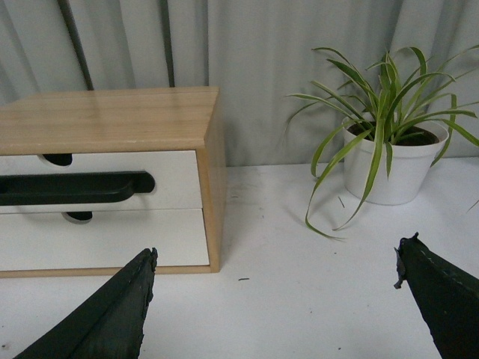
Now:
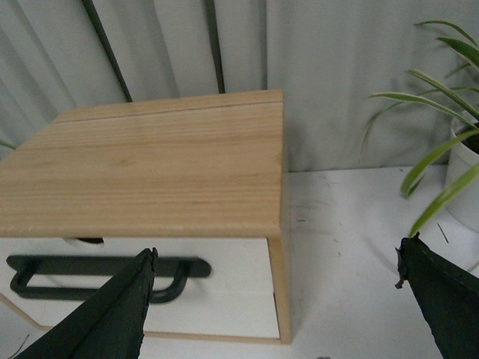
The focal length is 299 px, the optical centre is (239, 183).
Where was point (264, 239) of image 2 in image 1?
[193, 151]
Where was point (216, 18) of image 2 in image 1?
[170, 31]
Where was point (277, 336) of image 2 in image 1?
[207, 261]
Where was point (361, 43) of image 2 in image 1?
[277, 59]
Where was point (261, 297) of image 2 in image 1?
[193, 213]
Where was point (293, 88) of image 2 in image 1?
[229, 91]
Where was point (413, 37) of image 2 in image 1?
[312, 57]
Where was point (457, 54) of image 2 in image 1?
[343, 73]
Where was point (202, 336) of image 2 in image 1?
hidden
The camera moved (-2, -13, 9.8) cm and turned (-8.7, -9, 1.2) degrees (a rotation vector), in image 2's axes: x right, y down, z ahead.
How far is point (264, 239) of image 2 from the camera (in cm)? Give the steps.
Same point in image 1: (193, 151)
Lens distortion: small
Corrected for the turn = (193, 151) rotated by (8.7, 9, -1.2) degrees = (239, 105)
Disparity in y = 105 - 239 = -134 px
Pixels from centre = 105 - 183 = -78 px
Depth = (focal length * move down - pixels from centre * move ahead) / disparity = (299 * (-13) - (-78) * 9.8) / (-134) = (-3887 - (-764.4)) / (-134) = -3122.6 / (-134) = 23.3 cm
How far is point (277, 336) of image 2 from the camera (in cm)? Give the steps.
Same point in image 1: (207, 261)
Lens distortion: small
Corrected for the turn = (207, 261) rotated by (8.7, 9, -1.2) degrees = (256, 214)
Disparity in y = 214 - 336 = -122 px
Pixels from centre = 214 - 183 = 31 px
Depth = (focal length * move down - pixels from centre * move ahead) / disparity = (299 * (-13) - 31 * 9.8) / (-122) = (-3887 - 303.8) / (-122) = -4190.8 / (-122) = 34.4 cm
